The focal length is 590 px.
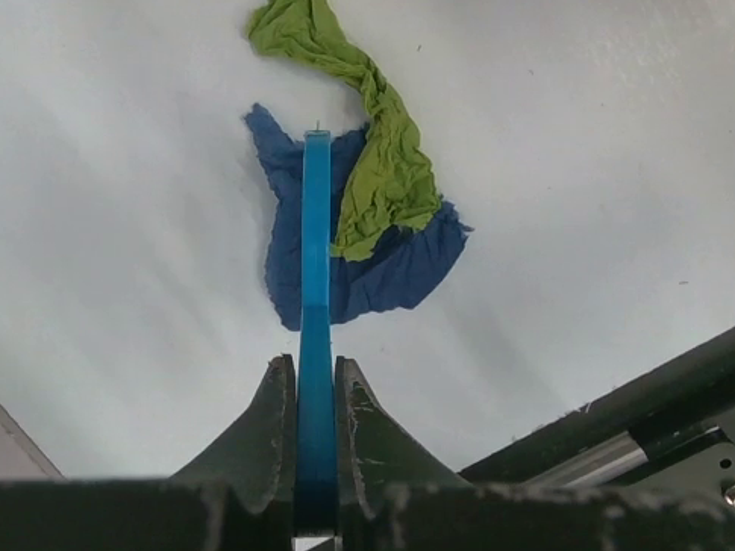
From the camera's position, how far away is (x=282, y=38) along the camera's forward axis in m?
0.285

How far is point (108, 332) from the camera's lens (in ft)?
1.102

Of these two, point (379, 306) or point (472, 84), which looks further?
point (379, 306)

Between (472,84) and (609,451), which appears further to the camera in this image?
(609,451)

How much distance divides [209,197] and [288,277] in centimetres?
6.0

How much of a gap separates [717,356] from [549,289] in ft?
0.370

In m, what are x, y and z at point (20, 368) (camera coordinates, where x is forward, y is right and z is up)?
(0.343, -0.211, -0.057)

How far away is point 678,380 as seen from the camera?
352 mm

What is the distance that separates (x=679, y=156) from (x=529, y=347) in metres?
0.123

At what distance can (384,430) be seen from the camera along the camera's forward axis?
3.84 inches

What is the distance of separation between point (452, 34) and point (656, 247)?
0.502 feet

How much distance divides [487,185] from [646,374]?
0.483ft

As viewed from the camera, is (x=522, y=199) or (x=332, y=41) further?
(x=522, y=199)

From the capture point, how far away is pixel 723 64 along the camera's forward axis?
294mm

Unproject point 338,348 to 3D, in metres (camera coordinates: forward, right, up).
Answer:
(0.336, -0.017, -0.042)

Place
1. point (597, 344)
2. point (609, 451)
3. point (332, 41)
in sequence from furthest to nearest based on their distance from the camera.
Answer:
point (609, 451) > point (597, 344) > point (332, 41)

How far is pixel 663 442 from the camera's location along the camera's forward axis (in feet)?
1.146

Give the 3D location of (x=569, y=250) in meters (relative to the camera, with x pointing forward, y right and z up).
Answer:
(0.320, 0.106, 0.013)

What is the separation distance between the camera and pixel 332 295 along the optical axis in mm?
322

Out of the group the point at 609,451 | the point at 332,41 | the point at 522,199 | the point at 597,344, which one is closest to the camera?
the point at 332,41

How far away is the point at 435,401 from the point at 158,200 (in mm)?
193

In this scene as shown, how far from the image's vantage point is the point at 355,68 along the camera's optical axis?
0.929 ft

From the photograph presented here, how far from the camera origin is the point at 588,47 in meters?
0.292
